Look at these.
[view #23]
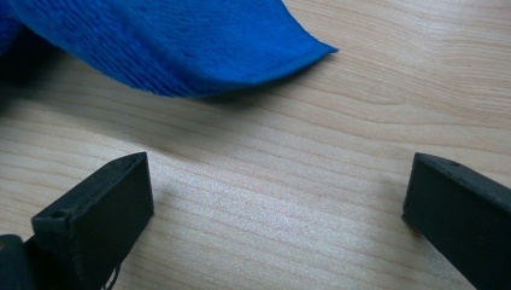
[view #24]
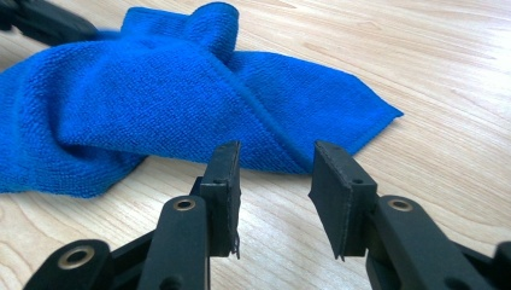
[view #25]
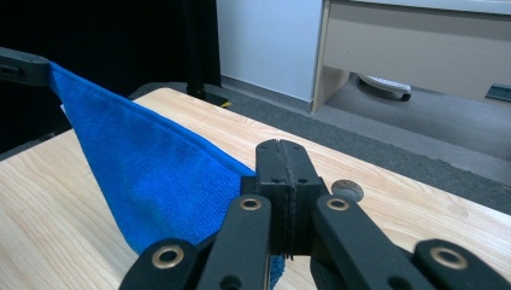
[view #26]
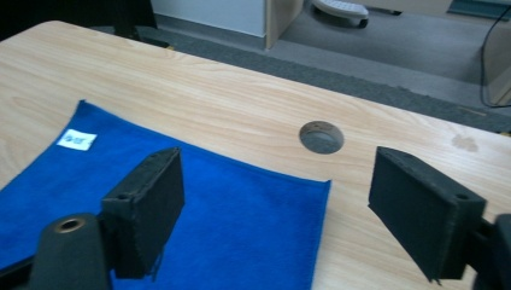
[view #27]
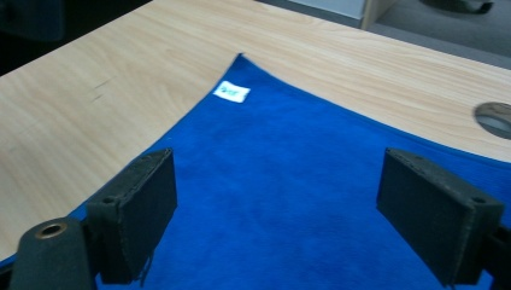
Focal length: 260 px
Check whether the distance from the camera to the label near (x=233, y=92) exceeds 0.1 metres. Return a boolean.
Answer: true
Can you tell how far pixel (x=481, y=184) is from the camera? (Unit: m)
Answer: 0.203
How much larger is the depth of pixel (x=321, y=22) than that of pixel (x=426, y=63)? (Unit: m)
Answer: 0.077
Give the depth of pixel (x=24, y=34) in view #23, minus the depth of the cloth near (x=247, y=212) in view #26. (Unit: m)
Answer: -0.114
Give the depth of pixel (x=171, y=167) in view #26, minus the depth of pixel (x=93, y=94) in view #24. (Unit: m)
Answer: -0.048
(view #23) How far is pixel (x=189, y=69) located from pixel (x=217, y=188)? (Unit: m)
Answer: 0.046
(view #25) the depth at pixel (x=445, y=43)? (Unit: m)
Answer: 1.116
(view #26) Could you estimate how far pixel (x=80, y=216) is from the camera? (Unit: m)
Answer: 0.064
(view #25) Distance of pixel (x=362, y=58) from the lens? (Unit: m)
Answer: 1.367
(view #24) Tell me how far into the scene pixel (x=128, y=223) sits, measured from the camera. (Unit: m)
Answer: 0.137
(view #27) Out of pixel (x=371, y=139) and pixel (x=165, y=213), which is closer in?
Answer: pixel (x=165, y=213)
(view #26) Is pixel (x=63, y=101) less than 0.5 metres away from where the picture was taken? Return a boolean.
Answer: true
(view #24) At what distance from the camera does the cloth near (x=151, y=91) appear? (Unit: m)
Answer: 0.132
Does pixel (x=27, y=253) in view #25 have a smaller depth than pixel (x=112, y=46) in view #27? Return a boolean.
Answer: true
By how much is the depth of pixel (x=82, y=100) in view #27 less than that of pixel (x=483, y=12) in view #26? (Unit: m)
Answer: 0.678
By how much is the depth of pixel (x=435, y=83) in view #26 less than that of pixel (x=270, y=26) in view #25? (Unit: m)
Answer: 0.263
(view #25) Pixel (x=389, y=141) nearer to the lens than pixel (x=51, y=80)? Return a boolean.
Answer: false
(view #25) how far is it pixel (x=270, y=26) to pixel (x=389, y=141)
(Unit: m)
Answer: 0.948
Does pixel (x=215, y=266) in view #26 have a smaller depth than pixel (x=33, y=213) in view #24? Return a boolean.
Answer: false
